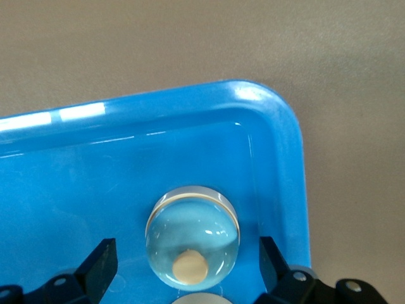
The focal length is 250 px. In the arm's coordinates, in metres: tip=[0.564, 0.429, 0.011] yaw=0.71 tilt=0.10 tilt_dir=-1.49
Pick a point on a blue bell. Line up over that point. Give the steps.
Blue bell: at (193, 237)
Where the gripper would land: (187, 242)
Error right in the image ≈ 0.006 m
Error up in the image ≈ 0.016 m
Image right, in the arm's axes = (cos(yaw), sin(yaw)) = (cos(0.71), sin(0.71)) = (0.758, 0.652)
Image up, in the arm's axes = (-sin(yaw), cos(yaw)) = (-0.652, 0.758)
Move = error right × image right + error up × image up = 0.006 × (0.758, 0.652) + 0.016 × (-0.652, 0.758) = (-0.006, 0.016) m
Target = tip + move = (0.564, 0.429) + (-0.006, 0.016) = (0.558, 0.445) m
Length of the move = √((-0.006)² + 0.016²) = 0.017 m
Already lined up (within 0.02 m)? 0.017 < 0.02, so yes
